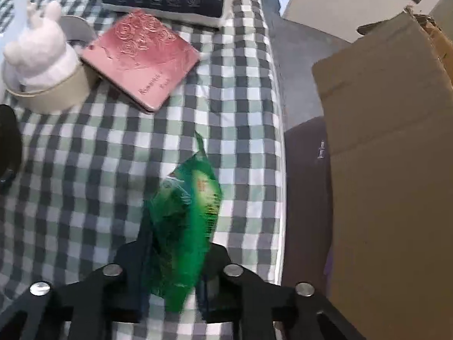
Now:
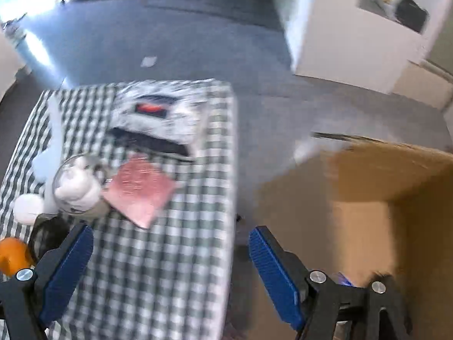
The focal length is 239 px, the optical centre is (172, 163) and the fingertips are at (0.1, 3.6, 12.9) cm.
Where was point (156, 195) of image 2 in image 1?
[170, 61]
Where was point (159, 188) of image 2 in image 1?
[175, 53]
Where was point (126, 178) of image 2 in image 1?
[124, 35]
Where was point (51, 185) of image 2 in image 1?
[1, 61]
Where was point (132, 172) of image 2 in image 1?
[134, 28]
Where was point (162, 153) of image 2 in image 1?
[178, 14]
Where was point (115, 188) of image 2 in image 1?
[107, 46]
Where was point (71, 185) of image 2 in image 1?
[34, 39]
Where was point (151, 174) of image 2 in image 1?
[163, 34]
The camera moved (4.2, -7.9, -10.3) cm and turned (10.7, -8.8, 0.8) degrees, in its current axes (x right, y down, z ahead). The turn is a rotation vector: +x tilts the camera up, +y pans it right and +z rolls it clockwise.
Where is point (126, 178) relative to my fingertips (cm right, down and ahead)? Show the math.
Match in image 1: (124, 35)
Lens distortion: too large to triangulate
Depth by eye ≈ 27.1 cm
Right of the camera = (x - centre x) × depth / focal length = (126 - 172) × 27.1 / 239 = -5.2 cm
Down from the camera = (y - centre y) × depth / focal length = (178 - 163) × 27.1 / 239 = 1.7 cm
From the fingertips = (right, down, depth) - fingertips = (-5.2, 1.7, 27.1) - (0.1, 3.6, 12.9) = (-5.3, -1.9, 14.2) cm
If I closed now, would that point be between the fingertips? no
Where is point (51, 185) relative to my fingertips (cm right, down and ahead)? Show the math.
Match in image 1: (1, 61)
Lens distortion: too large to triangulate
Depth by eye ≈ 28.7 cm
Right of the camera ≈ -16.0 cm
Down from the camera ≈ 2.9 cm
From the fingertips = (right, down, depth) - fingertips = (-16.0, 2.9, 28.7) - (0.1, 3.6, 12.9) = (-16.1, -0.7, 15.8) cm
If I closed now, would that point be between the fingertips? no
